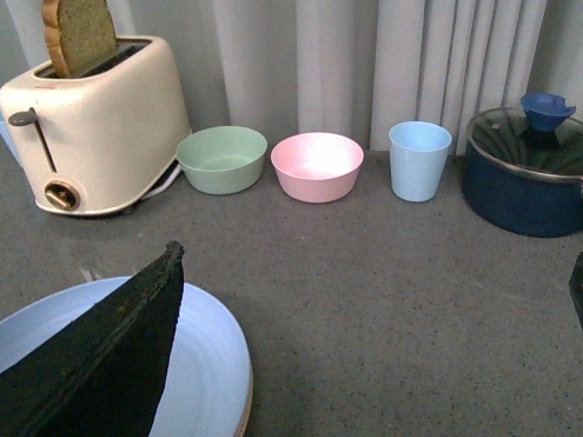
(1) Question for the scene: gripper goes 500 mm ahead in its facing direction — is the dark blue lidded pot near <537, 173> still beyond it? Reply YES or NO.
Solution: NO
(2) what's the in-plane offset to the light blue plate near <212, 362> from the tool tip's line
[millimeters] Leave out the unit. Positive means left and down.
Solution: 104, 251
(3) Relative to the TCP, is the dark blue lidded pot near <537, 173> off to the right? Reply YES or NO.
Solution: YES
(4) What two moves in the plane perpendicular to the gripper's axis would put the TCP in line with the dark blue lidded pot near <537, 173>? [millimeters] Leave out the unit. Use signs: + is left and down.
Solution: -201, 185
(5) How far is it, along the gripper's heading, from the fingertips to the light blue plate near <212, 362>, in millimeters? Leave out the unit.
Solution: 161
